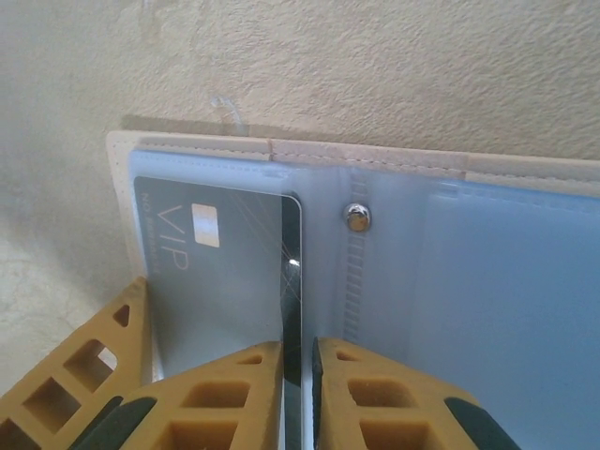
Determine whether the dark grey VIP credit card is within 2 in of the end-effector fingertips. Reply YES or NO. YES
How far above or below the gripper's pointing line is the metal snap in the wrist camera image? 1.4 in up
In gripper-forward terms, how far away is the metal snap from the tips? Around 0.2 in
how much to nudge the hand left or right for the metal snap 0.5 in right
